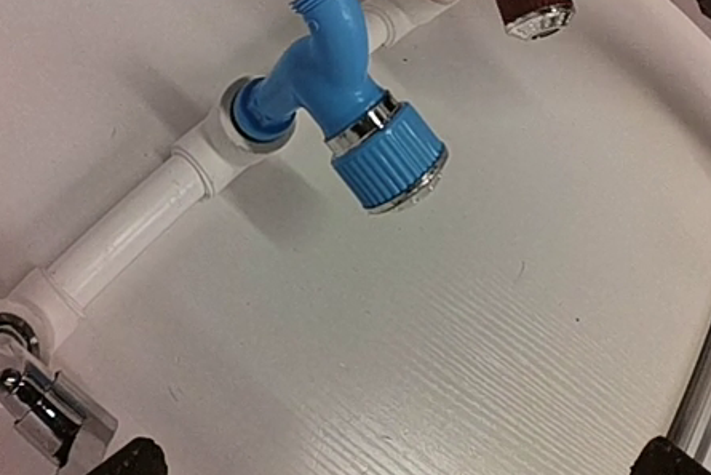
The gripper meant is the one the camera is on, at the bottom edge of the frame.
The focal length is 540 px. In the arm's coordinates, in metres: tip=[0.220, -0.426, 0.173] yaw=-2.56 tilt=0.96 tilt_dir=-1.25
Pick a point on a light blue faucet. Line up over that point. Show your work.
Light blue faucet: pixel (389, 157)
Going straight down, the gripper lands at: (286, 456)
Gap right in the picture ≈ 0.013 m
Gap up in the picture ≈ 0.102 m
Picture right, in the arm's axes = (cos(yaw), sin(yaw)) = (cos(-2.56), sin(-2.56)) = (-0.836, -0.549)
Picture up, in the arm's axes = (-sin(yaw), cos(yaw)) = (0.549, -0.836)
Move = gap right × picture right + gap up × picture up = 0.013 × (-0.836, -0.549) + 0.102 × (0.549, -0.836) = (0.045, -0.092) m
Target = tip + move = (0.220, -0.426) + (0.045, -0.092) = (0.265, -0.518) m
Length of the move = √(0.045² + (-0.092)²) = 0.102 m
Lined up before the move (within 0.02 m)? 0.102 ≥ 0.02, so no
